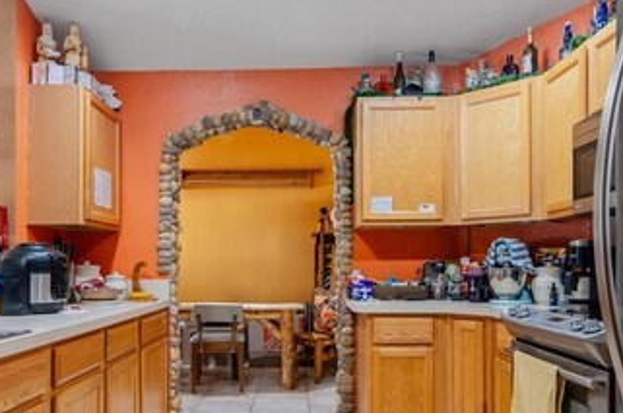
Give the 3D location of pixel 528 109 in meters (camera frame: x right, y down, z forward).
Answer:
(1.24, -0.54, 2.93)

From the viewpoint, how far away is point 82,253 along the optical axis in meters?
3.50

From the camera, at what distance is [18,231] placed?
2732 millimetres

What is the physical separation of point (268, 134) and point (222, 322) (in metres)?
2.21

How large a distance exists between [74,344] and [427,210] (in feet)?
7.54

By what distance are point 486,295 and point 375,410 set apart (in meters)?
0.97

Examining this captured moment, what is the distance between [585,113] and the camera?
245 cm

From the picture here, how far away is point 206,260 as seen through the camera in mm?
6345

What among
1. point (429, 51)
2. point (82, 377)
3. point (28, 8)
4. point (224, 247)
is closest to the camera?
point (82, 377)

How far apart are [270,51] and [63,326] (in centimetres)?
244

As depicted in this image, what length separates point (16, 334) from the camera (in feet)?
4.94

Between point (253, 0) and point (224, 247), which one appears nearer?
point (253, 0)

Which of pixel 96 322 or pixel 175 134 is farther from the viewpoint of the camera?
pixel 175 134

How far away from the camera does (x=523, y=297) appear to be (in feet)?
9.35

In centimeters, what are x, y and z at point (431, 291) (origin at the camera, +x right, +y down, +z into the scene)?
(77, 58, 318)

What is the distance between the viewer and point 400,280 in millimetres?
3555

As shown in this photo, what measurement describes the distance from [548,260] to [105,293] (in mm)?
2718

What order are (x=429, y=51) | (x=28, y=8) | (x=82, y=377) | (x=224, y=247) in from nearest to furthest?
(x=82, y=377) < (x=28, y=8) < (x=429, y=51) < (x=224, y=247)

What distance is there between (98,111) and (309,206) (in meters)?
3.60

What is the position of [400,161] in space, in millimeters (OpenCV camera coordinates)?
(576, -278, 3285)

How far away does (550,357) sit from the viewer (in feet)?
5.90

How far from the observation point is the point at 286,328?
4619mm

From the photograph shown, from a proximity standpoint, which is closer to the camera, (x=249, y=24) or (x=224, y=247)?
(x=249, y=24)
